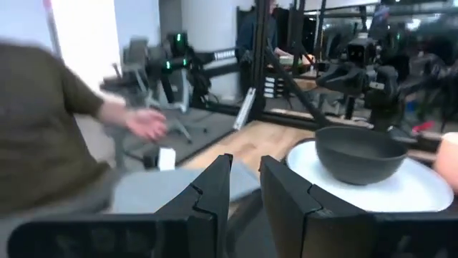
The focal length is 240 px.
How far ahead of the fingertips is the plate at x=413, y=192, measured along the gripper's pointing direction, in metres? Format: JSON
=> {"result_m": 0.234}
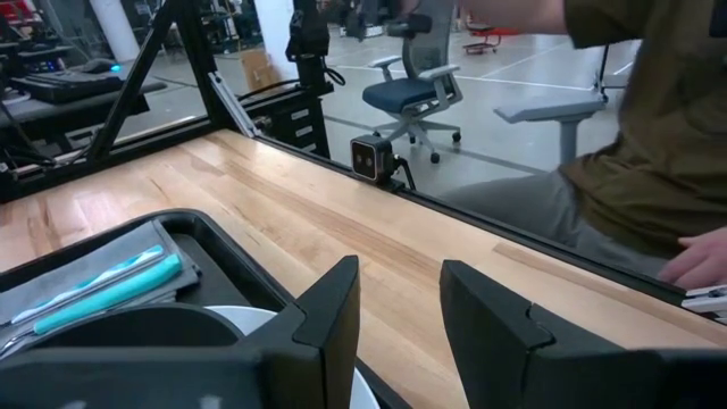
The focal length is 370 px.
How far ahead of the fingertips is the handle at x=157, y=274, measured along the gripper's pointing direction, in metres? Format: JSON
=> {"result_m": 0.167}
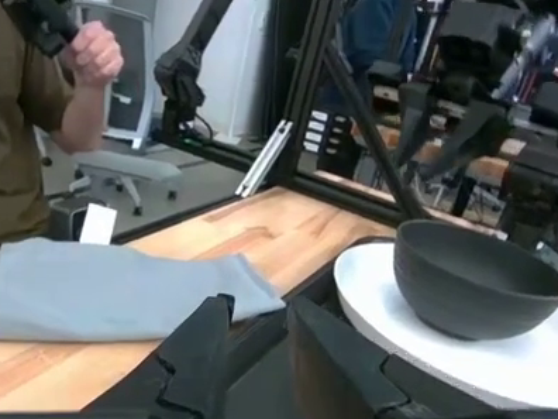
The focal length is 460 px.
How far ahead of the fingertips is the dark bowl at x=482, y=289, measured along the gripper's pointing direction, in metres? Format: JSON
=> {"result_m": 0.233}
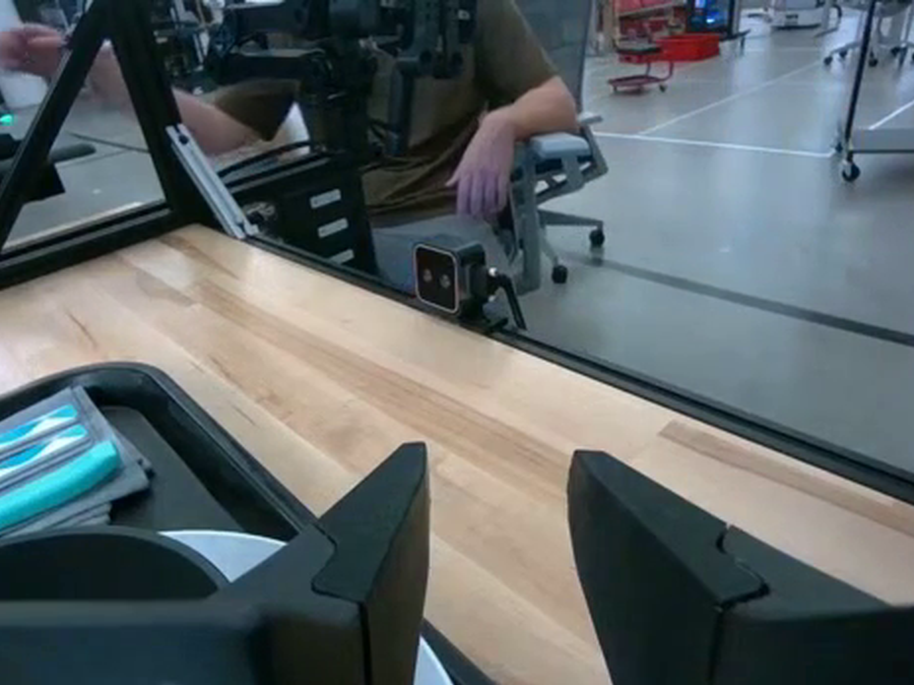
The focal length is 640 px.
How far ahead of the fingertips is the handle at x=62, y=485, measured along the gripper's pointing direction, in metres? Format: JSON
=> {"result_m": 0.162}
